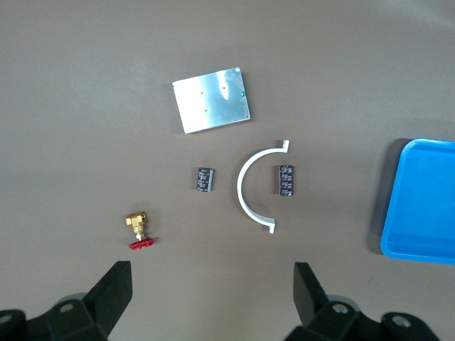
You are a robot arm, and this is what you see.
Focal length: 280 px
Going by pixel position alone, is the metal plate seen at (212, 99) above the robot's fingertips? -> Yes.
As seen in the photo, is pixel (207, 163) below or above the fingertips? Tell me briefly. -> Pixel (207, 163) appears above the fingertips in the photo.
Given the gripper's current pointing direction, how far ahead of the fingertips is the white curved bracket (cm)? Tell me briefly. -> Around 41.6 centimeters to go.
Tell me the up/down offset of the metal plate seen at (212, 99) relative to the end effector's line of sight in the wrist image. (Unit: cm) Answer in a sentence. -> The metal plate seen at (212, 99) is 17.1 centimeters up.
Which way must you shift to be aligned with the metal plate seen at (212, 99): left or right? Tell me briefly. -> Left, I think.
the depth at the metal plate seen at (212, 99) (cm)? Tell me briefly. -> Approximately 52.1 centimeters.
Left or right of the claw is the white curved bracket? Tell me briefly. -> Right for the white curved bracket.
